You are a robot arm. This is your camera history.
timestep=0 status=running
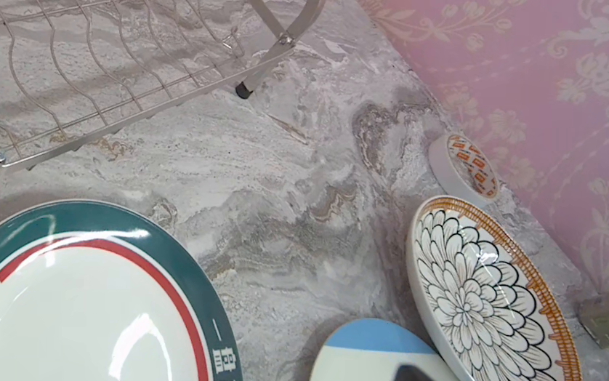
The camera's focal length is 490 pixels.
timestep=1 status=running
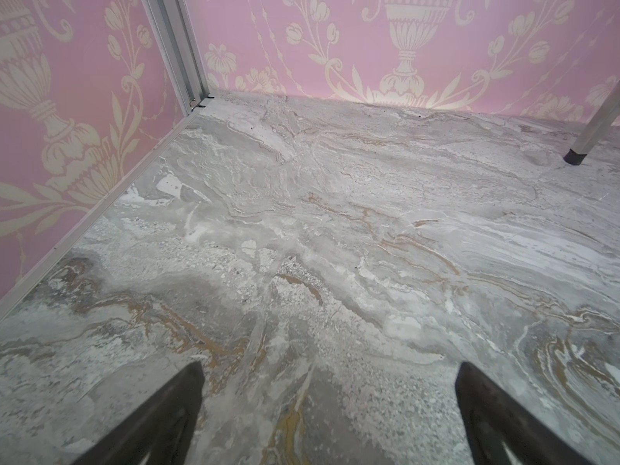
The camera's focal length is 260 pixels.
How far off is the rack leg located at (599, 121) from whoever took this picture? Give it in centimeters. 23.5
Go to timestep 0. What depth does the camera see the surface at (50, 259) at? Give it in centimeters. 29.3
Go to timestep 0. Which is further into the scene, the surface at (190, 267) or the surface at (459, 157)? surface at (459, 157)
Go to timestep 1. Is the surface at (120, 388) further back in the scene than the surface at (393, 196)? No.
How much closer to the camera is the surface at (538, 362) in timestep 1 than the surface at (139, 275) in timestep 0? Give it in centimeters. 18.8
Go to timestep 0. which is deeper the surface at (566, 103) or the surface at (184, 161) surface at (566, 103)
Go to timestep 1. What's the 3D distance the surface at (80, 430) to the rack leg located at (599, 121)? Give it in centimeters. 45.4
